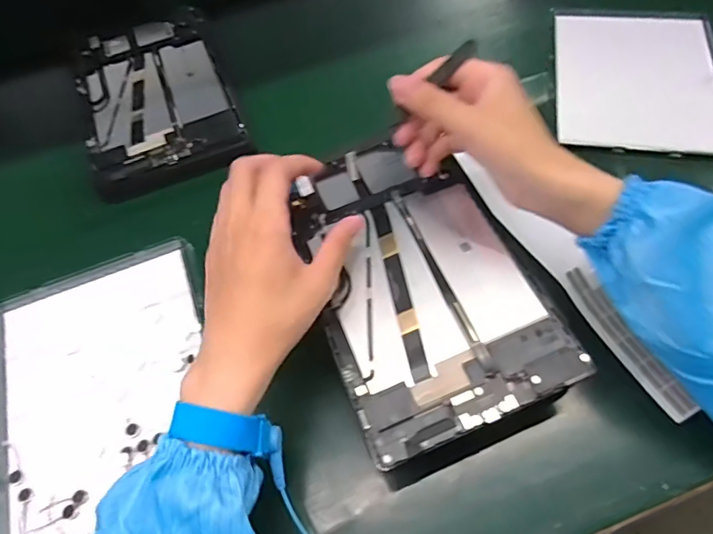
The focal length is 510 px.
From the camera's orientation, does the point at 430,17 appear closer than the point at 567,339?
No

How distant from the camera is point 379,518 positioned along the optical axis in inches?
13.02

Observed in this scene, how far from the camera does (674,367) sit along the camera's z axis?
303 millimetres

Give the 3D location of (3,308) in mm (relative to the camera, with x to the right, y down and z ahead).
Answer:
(-297, 35, 434)

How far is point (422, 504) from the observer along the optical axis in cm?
33.2

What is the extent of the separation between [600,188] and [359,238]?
0.17 meters

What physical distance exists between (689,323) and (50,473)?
43.3cm

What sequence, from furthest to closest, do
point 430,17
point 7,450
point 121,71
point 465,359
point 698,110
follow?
point 430,17, point 121,71, point 698,110, point 7,450, point 465,359

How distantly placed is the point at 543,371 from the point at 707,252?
4.60 inches

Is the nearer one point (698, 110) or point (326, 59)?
point (698, 110)

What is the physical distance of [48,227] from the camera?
23.82 inches

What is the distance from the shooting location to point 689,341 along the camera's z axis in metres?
0.29

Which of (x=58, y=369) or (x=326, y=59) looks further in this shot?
(x=326, y=59)

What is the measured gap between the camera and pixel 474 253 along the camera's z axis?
37.0 cm

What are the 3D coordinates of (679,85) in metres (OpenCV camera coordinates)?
(0.333, -0.187, 0.508)

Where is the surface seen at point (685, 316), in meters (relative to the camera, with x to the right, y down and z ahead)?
(0.192, 0.029, 0.291)

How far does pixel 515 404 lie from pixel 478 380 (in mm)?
27

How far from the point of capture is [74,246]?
61.7cm

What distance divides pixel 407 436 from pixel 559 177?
18.9 cm

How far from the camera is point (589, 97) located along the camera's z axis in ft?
1.87

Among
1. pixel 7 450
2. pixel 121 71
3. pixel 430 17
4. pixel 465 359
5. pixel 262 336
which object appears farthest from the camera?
pixel 430 17

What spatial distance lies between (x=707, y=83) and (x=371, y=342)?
441 mm

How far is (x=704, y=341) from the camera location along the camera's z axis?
288 millimetres
